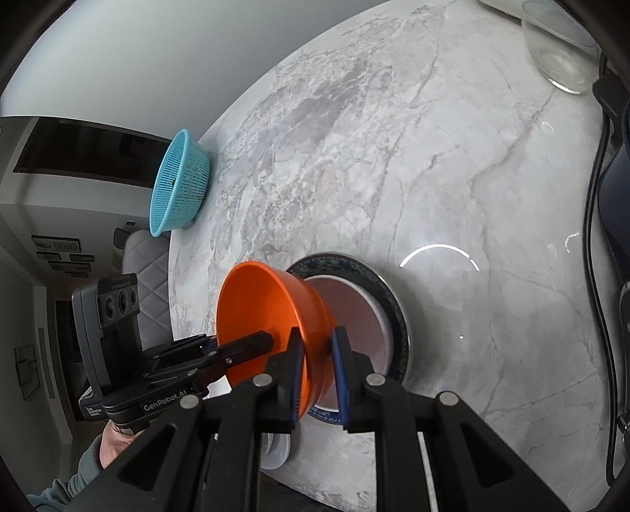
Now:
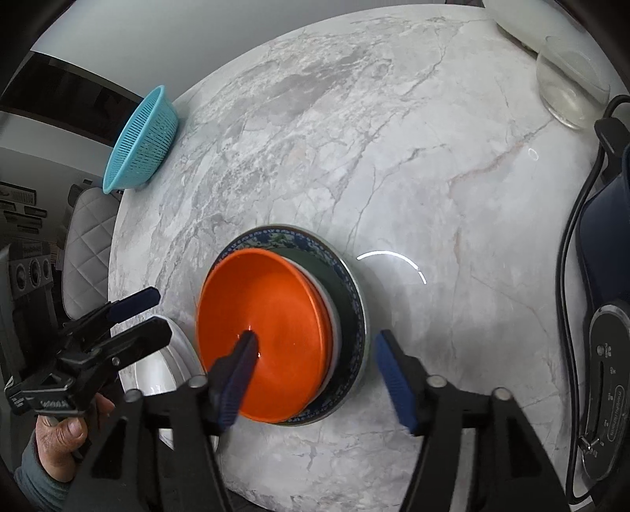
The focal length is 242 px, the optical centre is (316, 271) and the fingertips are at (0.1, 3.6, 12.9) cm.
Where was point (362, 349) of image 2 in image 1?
[407, 352]
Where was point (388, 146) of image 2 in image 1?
[409, 158]
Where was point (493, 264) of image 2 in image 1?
[521, 255]
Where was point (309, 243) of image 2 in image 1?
[352, 265]
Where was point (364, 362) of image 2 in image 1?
[409, 363]
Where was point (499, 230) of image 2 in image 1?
[522, 221]
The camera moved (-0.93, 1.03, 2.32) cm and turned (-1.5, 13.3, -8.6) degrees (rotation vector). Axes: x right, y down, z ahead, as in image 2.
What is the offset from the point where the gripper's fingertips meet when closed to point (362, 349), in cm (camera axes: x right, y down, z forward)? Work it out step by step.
In image 1: (407, 352)
Lens distortion: too large to triangulate
Depth ≈ 13.5 cm
Right of the camera ≈ 2.7 cm
Down from the camera ≈ 4.6 cm
Offset = (right, down, depth) - fingertips = (2.7, 4.6, 13.5) - (0.1, 3.6, 12.9) = (2.6, 1.0, 0.6) cm
Between the fingers? maybe
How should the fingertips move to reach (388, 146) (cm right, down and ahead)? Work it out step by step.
In image 1: (409, 158)
Lens distortion: too large to triangulate
Depth ≈ 18.6 cm
Right of the camera ≈ 6.4 cm
Down from the camera ≈ -11.1 cm
Offset = (right, down, depth) - fingertips = (6.4, -11.1, 18.6) - (0.1, 3.6, 12.9) = (6.3, -14.7, 5.7) cm
Between the fingers? no
